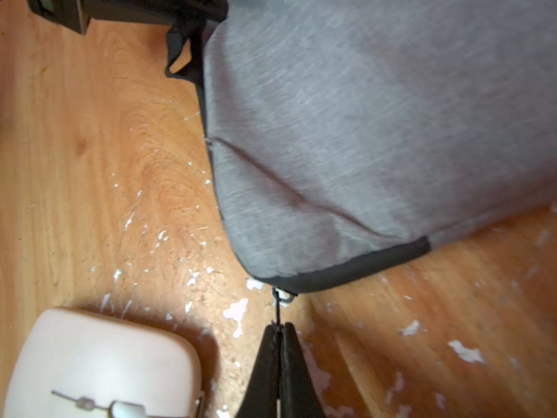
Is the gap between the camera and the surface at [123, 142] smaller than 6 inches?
No.
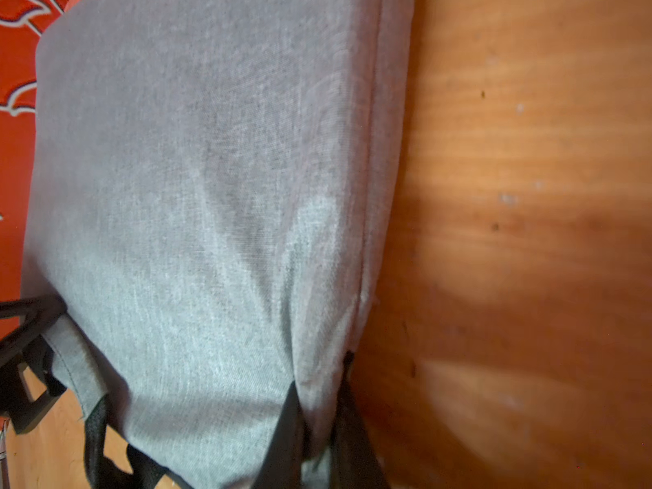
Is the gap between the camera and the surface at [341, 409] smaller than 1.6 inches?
No.
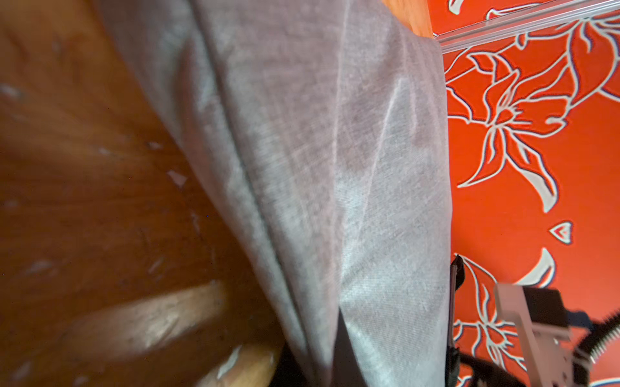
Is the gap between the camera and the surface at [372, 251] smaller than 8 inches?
Yes.
